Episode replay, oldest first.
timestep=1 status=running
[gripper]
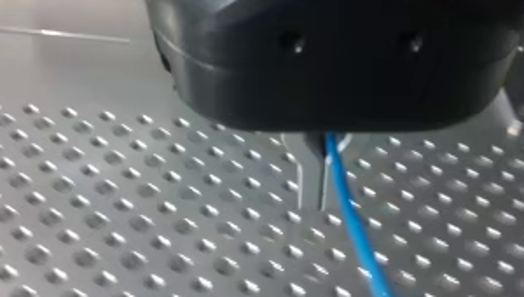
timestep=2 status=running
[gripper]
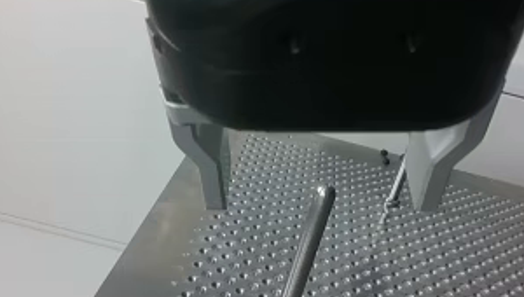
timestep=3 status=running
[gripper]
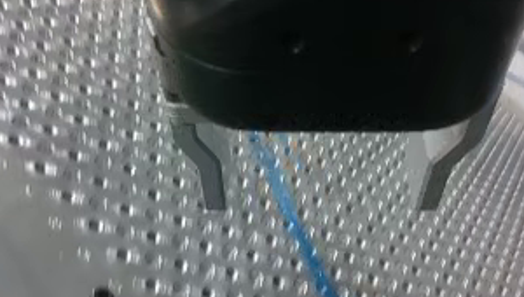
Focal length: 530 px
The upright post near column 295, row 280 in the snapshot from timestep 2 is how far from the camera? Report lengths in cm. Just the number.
30.2
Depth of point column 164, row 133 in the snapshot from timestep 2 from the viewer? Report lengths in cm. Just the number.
131.3
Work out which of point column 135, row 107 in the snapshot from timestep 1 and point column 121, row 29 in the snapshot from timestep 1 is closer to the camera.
point column 135, row 107 in the snapshot from timestep 1
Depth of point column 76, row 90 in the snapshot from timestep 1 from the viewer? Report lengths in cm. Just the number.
30.9
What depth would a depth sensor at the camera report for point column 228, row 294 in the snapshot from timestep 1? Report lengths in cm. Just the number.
22.4
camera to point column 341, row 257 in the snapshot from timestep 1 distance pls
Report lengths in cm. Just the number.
24.3
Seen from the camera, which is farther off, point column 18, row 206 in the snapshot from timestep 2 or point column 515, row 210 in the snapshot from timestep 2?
point column 18, row 206 in the snapshot from timestep 2
